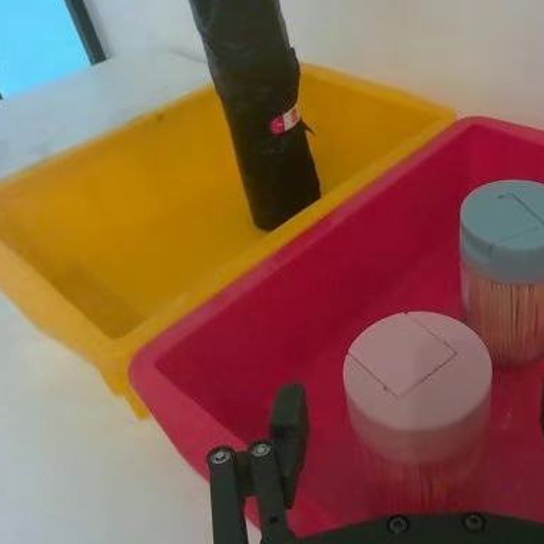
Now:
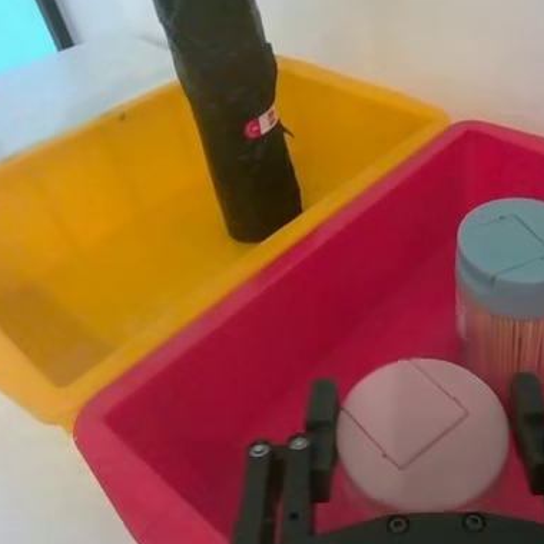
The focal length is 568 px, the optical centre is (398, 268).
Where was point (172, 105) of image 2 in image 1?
[205, 106]
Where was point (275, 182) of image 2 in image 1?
[297, 174]
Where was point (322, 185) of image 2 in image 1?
[339, 176]
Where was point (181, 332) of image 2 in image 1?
[217, 294]
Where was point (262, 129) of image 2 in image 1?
[286, 126]
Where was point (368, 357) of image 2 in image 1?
hidden
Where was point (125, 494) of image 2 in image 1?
[173, 421]
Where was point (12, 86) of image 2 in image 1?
[53, 95]
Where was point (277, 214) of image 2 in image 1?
[297, 203]
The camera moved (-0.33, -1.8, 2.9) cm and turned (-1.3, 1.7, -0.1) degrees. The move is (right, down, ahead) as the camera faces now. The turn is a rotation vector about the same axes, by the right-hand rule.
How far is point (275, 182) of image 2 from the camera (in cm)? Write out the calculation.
Match in image 1: (297, 174)
Lens distortion: small
With the camera's turn undone = (297, 174) rotated by (1.3, -1.7, 0.1) degrees = (279, 160)
Disparity in y = 160 - 182 = -22 px
Pixels from centre = 160 - 268 = -108 px
Depth = (focal length × move down - pixels from centre × move ahead) / disparity = (568 × (-1.8) - (-108) × 2.9) / (-22) = (-1022.4 - (-313.2)) / (-22) = -709.2 / (-22) = 32.2 cm
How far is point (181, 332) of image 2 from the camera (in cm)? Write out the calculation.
Match in image 1: (217, 294)
Lens distortion: small
With the camera's turn undone = (217, 294) rotated by (1.3, -1.7, 0.1) degrees = (198, 281)
Disparity in y = 281 - 332 = -51 px
Pixels from centre = 281 - 268 = 13 px
Depth = (focal length × move down - pixels from centre × move ahead) / disparity = (568 × (-1.8) - 13 × 2.9) / (-51) = (-1022.4 - 37.7) / (-51) = -1060.1 / (-51) = 20.8 cm
